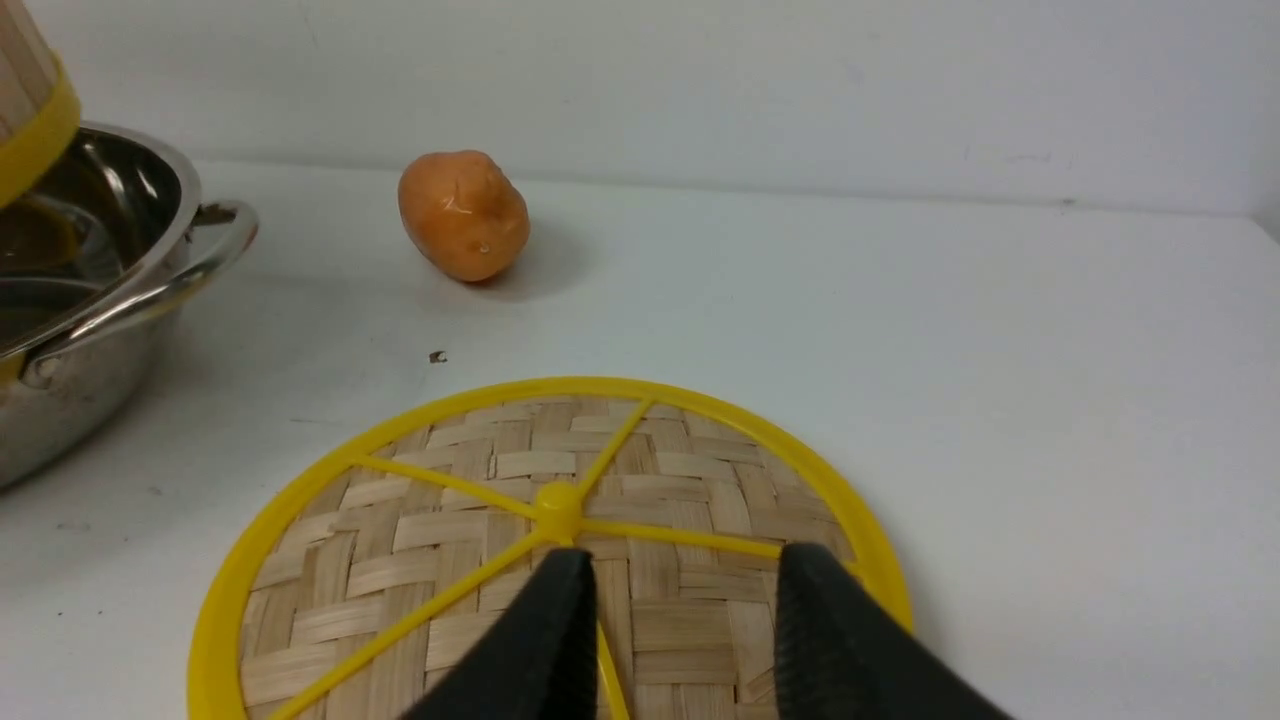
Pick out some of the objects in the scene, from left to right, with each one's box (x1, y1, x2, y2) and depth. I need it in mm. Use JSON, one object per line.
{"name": "metal bowl", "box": [0, 125, 257, 486], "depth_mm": 461}
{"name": "yellow woven basket lid", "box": [0, 0, 80, 208], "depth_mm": 315}
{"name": "yellow woven basket lid", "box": [189, 378, 911, 720], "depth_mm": 280}
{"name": "orange pumpkin", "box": [398, 150, 531, 282], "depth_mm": 445}

